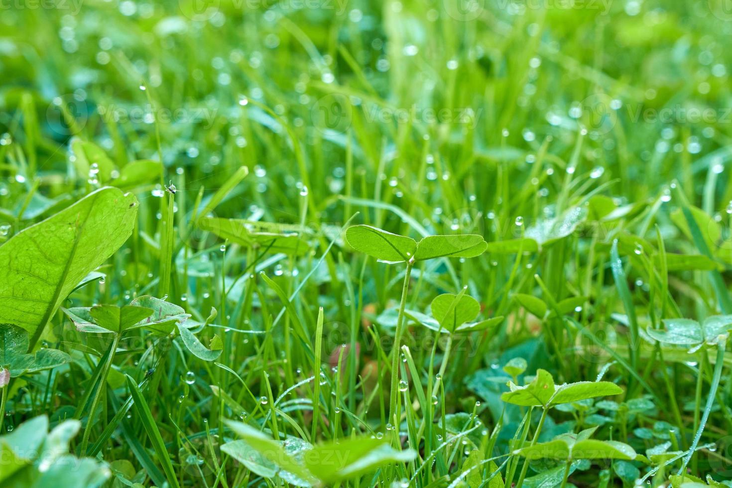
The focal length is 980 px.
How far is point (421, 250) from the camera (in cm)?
23.6
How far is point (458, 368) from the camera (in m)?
0.28
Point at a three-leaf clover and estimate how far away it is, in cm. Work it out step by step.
Location: (128, 316)
Opposite edges: (71, 318), (189, 314)
Apparent size = sqrt((189 - 71)**2 + (318 - 314)**2) = 118 px
Real size ~ 2.8 cm
Depth = focal length * real size / apparent size = 980 * 2.8 / 118 = 23.3 cm
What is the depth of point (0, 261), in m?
0.23
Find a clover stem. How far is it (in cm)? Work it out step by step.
Location: (396, 350)
Opposite edges: (397, 435), (408, 261)
Apparent size = sqrt((408 - 397)**2 + (435 - 261)**2) = 174 px
Real size ~ 4.2 cm
Depth = focal length * real size / apparent size = 980 * 4.2 / 174 = 23.7 cm
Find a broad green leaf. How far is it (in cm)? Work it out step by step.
Location: (255, 238)
Opposite edges: (197, 221), (309, 249)
Apparent size = sqrt((309 - 197)**2 + (249 - 221)**2) = 115 px
Real size ~ 3.2 cm
Depth = focal length * real size / apparent size = 980 * 3.2 / 115 = 27.3 cm
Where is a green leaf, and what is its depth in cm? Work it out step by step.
Location: (578, 448)
Opposite edges: (518, 450), (634, 451)
Apparent size = sqrt((634 - 518)**2 + (451 - 450)**2) = 116 px
Real size ~ 2.6 cm
Depth = focal length * real size / apparent size = 980 * 2.6 / 116 = 22.0 cm
